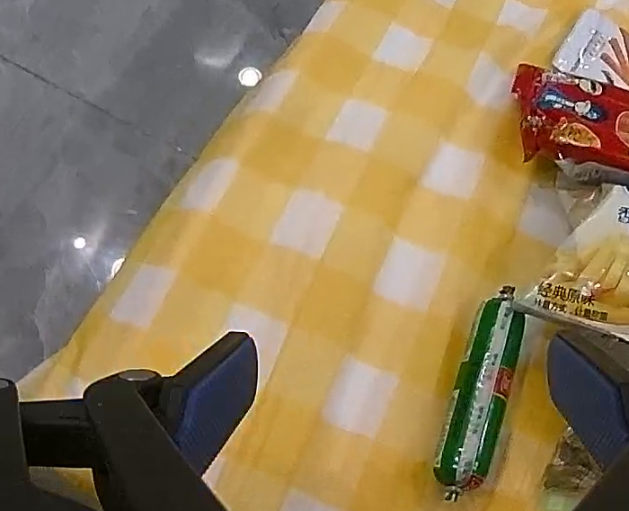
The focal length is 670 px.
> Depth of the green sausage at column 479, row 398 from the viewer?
25.6 centimetres
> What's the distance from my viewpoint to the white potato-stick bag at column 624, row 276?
25.5 centimetres
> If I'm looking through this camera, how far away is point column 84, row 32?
83.4 centimetres
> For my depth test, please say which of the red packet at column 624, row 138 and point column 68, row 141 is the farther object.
point column 68, row 141
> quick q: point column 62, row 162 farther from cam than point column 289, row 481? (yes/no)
yes
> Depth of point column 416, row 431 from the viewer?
26.8 centimetres
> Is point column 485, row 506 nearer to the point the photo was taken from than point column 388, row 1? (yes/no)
yes
